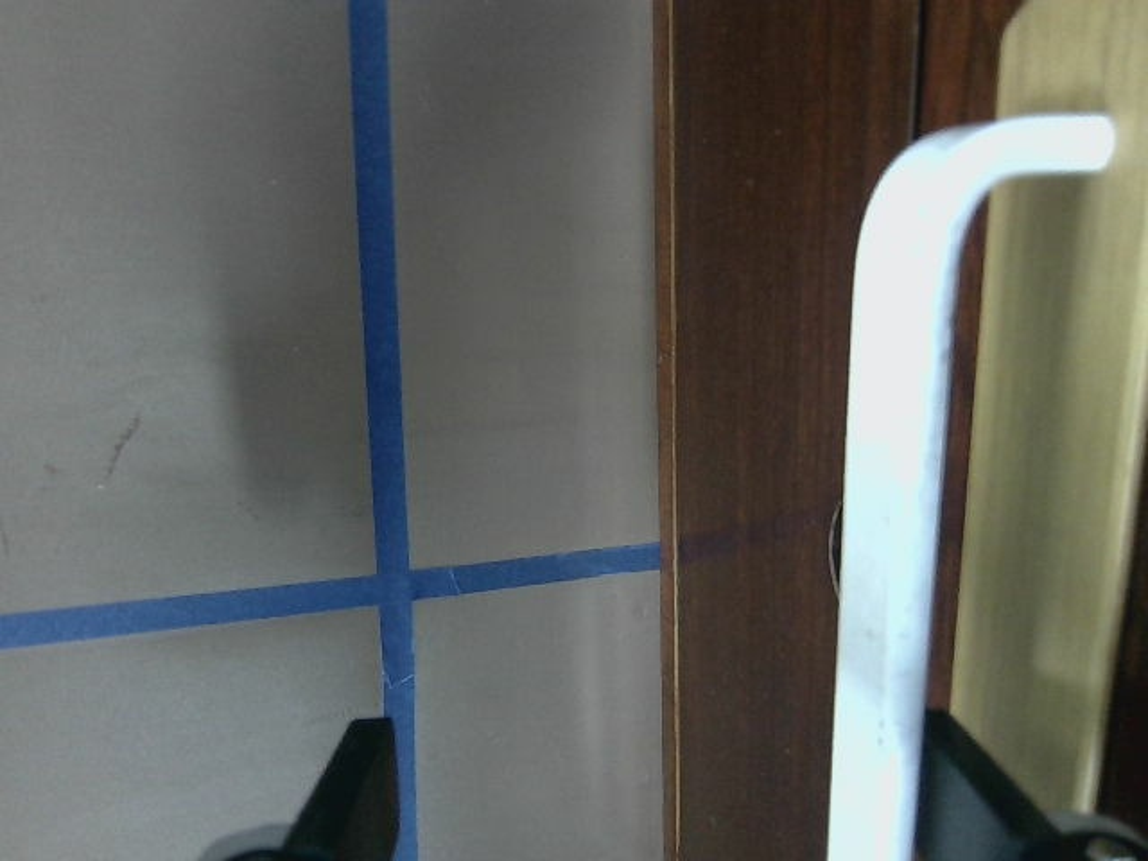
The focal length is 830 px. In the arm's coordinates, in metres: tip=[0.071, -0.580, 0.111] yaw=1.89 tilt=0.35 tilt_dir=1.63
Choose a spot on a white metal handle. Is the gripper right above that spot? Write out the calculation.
White metal handle: pixel (930, 189)
Going straight down, the gripper lands at: (499, 547)
Gap right in the picture ≈ 0.021 m
Gap up in the picture ≈ 0.096 m
Picture right, in the arm's axes = (cos(yaw), sin(yaw)) = (cos(1.89), sin(1.89)) = (-0.314, 0.949)
Picture up, in the arm's axes = (-sin(yaw), cos(yaw)) = (-0.949, -0.314)
Move = gap right · picture right + gap up · picture up = 0.021 · (-0.314, 0.949) + 0.096 · (-0.949, -0.314) = (-0.098, -0.010) m
Target = tip + move = (0.071, -0.580) + (-0.098, -0.010) = (-0.027, -0.590) m
Distance to move = √((-0.098)² + (-0.010)²) = 0.099 m
Lined up (within 0.02 m)? 0.099 ≥ 0.02, so no
